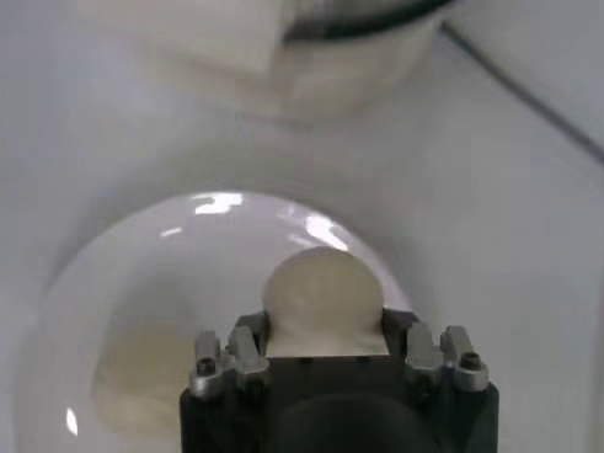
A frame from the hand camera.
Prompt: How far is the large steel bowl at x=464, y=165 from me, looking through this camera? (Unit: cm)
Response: not in this picture

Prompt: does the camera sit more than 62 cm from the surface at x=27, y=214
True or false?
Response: false

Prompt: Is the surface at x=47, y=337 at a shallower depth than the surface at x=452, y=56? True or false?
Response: true

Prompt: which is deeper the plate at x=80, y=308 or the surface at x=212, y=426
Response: the plate at x=80, y=308

